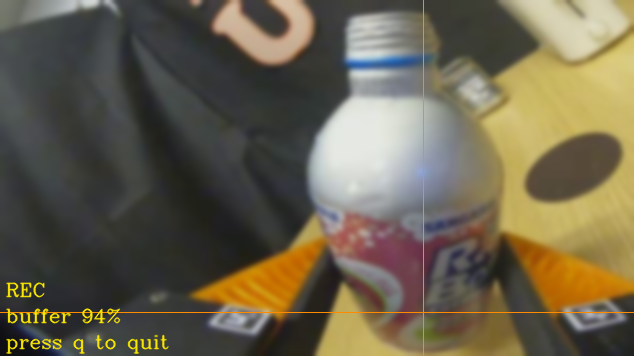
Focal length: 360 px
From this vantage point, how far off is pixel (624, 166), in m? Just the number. 0.222
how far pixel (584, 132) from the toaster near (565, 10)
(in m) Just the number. 0.237
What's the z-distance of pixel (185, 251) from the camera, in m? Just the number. 1.124
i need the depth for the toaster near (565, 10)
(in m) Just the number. 0.367
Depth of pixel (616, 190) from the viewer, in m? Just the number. 0.215
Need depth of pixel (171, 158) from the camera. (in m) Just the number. 1.205
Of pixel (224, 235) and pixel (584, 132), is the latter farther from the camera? Nope.
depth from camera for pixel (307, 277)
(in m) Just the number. 0.123
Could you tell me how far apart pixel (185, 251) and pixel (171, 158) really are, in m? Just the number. 0.360
